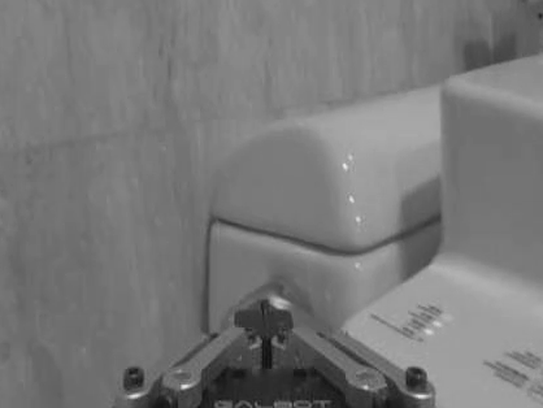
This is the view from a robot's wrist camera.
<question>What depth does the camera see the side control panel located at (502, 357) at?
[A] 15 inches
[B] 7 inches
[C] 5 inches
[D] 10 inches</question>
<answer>[B] 7 inches</answer>
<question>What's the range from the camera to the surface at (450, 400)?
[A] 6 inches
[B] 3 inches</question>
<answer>[A] 6 inches</answer>
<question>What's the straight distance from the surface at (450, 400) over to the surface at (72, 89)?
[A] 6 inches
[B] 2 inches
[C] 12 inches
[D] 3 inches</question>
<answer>[C] 12 inches</answer>
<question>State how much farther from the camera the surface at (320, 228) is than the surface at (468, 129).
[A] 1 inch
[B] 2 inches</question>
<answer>[B] 2 inches</answer>
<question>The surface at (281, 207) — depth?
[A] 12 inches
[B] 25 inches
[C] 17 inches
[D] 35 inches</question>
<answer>[A] 12 inches</answer>
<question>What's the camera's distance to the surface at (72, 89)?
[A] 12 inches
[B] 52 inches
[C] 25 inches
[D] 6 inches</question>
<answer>[A] 12 inches</answer>
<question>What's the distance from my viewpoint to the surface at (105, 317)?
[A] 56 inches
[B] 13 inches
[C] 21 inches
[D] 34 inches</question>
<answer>[B] 13 inches</answer>
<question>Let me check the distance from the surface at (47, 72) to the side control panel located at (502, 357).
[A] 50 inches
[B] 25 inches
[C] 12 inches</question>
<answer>[C] 12 inches</answer>
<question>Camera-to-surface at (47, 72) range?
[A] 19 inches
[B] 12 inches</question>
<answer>[B] 12 inches</answer>
